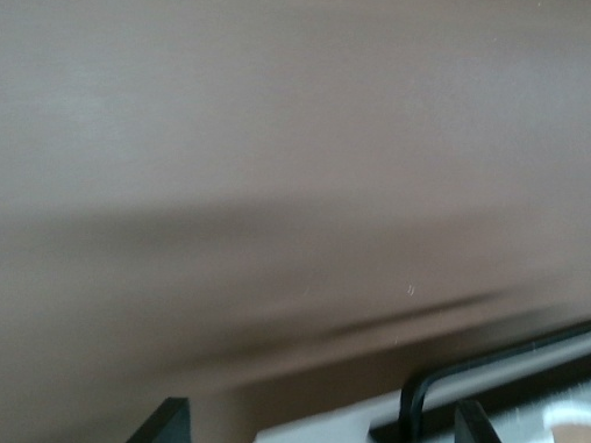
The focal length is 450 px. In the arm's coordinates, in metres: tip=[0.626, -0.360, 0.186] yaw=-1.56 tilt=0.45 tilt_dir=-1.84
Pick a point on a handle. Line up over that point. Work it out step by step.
Handle: at (414, 390)
Spot straight below the gripper: (228, 275)
Error right in the picture: about 0.082 m
Error up in the picture: about -0.050 m
Picture right, in the arm's axes = (cos(yaw), sin(yaw)) = (cos(-1.56), sin(-1.56)) = (0.011, -1.000)
Picture up, in the arm's axes = (-sin(yaw), cos(yaw)) = (1.000, 0.011)
Move = error right * picture right + error up * picture up = 0.082 * (0.011, -1.000) + (-0.050) * (1.000, 0.011) = (-0.049, -0.083) m
New position = tip + move = (0.626, -0.360) + (-0.049, -0.083) = (0.577, -0.443) m
Distance to move = sqrt((-0.049)^2 + (-0.083)^2) = 0.096 m
Lined up before the move (within 0.02 m)? 0.096 >= 0.02, so no
